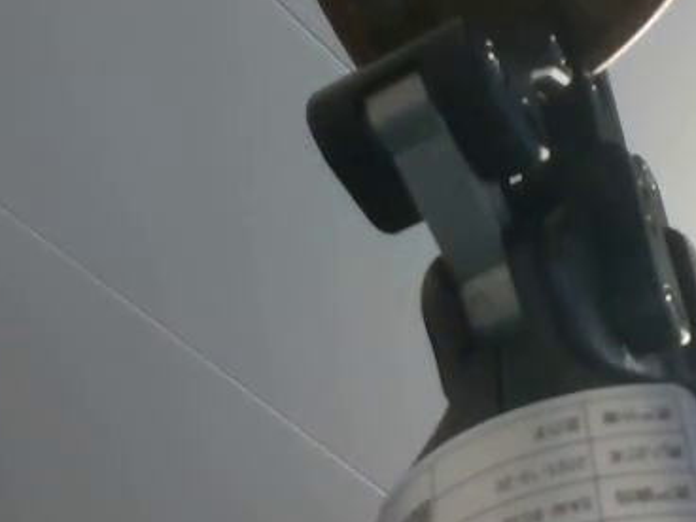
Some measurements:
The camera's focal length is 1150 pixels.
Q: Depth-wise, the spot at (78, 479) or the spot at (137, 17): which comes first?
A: The spot at (137, 17)
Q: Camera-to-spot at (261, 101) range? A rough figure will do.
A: 5 ft
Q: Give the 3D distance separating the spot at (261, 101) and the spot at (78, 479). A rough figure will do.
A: 2 ft
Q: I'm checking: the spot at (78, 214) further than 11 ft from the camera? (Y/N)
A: N
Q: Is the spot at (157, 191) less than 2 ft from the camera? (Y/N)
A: N
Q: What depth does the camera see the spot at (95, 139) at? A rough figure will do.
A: 4 ft
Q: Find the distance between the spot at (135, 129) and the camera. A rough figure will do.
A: 5 ft
